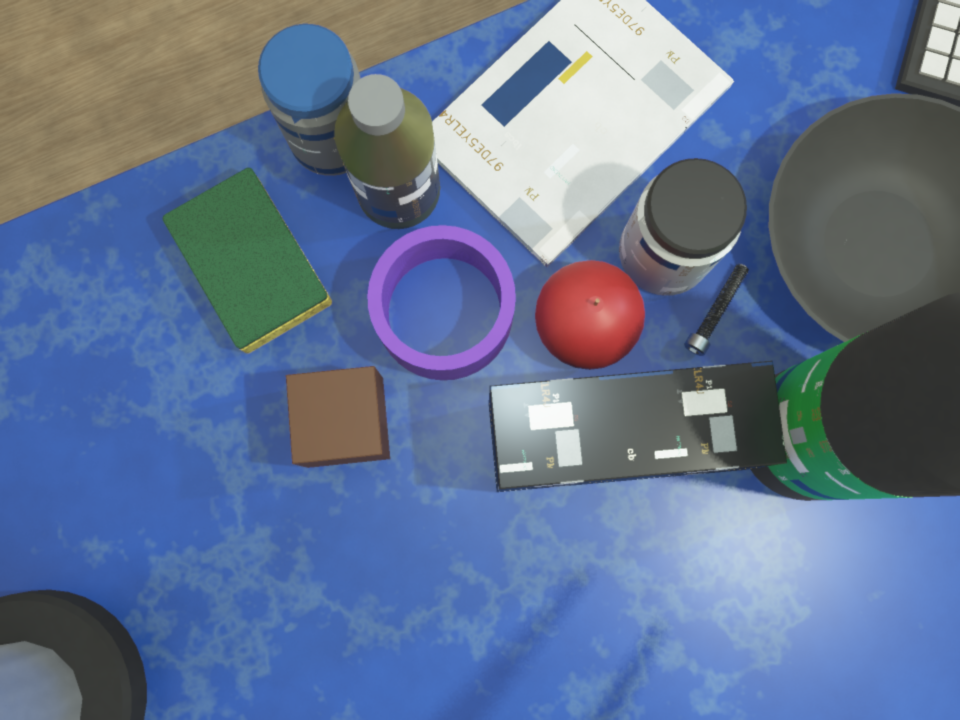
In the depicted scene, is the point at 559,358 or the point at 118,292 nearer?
the point at 559,358

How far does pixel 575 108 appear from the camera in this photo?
25.97 inches

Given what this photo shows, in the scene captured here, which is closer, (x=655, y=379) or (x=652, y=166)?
(x=655, y=379)

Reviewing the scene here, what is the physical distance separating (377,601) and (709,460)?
0.769 ft

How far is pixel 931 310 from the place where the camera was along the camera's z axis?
1.328 ft

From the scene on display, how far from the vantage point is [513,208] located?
25.52 inches

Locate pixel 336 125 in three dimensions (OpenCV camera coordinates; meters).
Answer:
(-0.085, -0.138, 0.560)

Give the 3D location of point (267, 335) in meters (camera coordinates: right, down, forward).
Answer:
(-0.140, -0.016, 0.627)

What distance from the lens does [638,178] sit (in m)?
0.662

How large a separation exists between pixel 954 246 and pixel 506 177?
309 mm

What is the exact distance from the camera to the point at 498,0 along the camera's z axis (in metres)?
1.626

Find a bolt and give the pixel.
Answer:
[716,312]

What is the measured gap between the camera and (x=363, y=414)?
1.907 ft

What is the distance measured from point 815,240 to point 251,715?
488 millimetres

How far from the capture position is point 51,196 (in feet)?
5.158

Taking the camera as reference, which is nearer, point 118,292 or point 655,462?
point 655,462

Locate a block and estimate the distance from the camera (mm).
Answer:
(337,417), 581 mm

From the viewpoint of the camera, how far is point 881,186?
0.656 m

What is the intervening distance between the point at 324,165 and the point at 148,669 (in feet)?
1.141
